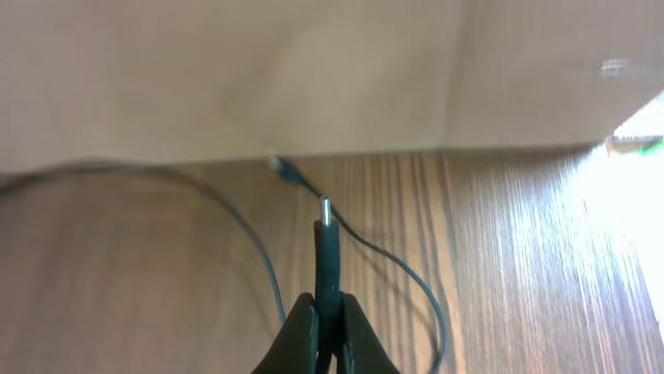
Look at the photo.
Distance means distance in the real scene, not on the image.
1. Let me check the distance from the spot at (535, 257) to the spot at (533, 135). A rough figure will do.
12 cm
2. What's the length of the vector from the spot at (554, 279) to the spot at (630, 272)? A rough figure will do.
6 cm
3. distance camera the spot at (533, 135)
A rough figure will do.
32 cm
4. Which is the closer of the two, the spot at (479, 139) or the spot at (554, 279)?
The spot at (554, 279)
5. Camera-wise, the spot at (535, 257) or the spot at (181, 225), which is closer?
The spot at (535, 257)
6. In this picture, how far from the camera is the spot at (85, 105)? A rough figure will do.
30 cm
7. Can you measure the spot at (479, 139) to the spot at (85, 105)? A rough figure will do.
37 cm
